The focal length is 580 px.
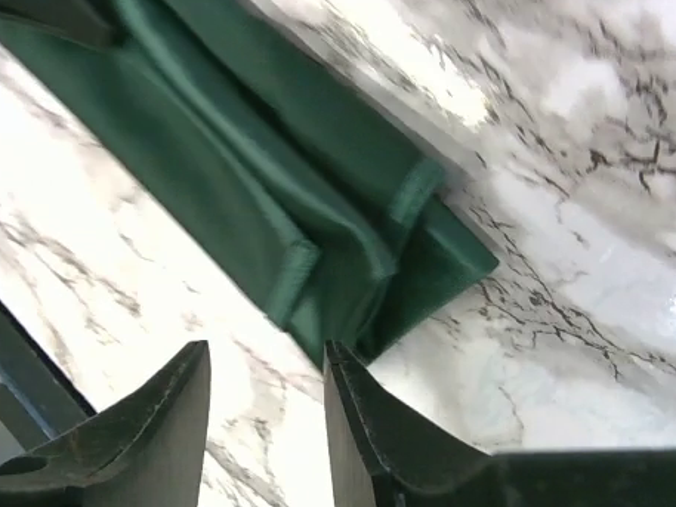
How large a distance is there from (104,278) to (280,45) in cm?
17.1

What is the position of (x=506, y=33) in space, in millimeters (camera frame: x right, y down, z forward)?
(42, -55, 151)

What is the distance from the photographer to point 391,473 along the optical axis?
0.221 ft

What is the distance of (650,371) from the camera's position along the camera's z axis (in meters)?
0.17

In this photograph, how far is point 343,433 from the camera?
10.1cm

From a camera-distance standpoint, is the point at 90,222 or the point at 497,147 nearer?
the point at 497,147

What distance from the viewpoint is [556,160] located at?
15.7cm

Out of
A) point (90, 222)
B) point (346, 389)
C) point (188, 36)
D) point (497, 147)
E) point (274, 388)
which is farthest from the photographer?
point (90, 222)

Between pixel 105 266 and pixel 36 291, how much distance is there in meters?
0.09

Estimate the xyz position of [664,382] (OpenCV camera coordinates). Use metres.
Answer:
(0.089, 0.035, 0.164)

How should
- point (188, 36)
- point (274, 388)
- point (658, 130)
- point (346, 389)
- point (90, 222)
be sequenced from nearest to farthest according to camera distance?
point (346, 389), point (658, 130), point (188, 36), point (274, 388), point (90, 222)

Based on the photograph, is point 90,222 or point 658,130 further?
point 90,222

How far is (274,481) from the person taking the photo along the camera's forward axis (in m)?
0.28

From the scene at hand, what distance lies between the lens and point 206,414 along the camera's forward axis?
0.13m

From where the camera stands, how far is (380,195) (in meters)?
0.16

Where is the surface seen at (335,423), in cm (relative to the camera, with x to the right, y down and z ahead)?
(-0.1, 3.5, 12.0)

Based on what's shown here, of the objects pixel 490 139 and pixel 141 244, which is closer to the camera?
pixel 490 139

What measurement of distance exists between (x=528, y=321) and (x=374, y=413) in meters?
0.10

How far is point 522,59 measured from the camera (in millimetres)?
152

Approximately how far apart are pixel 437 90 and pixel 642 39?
0.164 ft

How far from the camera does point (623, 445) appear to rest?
17.8 centimetres

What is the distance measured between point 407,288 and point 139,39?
12.3 centimetres

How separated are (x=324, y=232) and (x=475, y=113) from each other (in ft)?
0.18
